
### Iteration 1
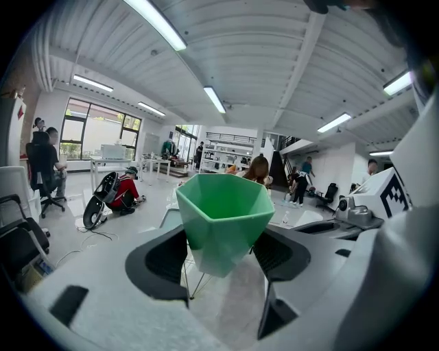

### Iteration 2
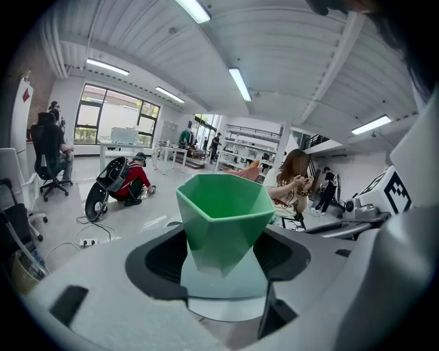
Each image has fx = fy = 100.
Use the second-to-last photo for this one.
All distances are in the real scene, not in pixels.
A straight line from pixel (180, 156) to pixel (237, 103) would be 4.33 m long.
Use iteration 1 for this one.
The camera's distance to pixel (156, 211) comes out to 1.59 m.
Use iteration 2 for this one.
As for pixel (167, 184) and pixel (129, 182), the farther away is pixel (167, 184).
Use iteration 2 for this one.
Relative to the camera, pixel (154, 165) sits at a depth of 2.78 m.
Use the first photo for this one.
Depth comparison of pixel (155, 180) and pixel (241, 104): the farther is pixel (155, 180).
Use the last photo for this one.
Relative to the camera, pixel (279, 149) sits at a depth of 3.27 m.
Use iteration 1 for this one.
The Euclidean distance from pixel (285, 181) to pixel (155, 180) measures 6.97 m.
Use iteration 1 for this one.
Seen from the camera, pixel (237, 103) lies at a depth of 2.62 m.
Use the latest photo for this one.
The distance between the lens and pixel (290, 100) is 2.10 m.
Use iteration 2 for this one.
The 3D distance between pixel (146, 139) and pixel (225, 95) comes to 3.93 m.
